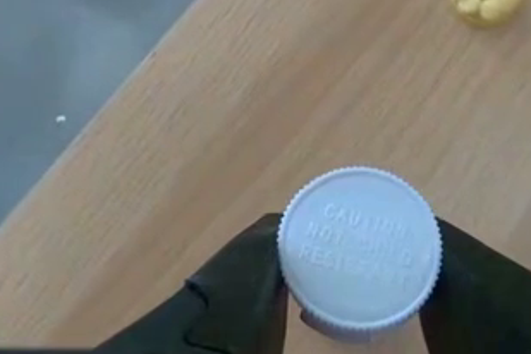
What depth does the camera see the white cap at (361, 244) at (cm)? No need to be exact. ~9 centimetres
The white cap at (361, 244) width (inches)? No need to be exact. ~1 inch
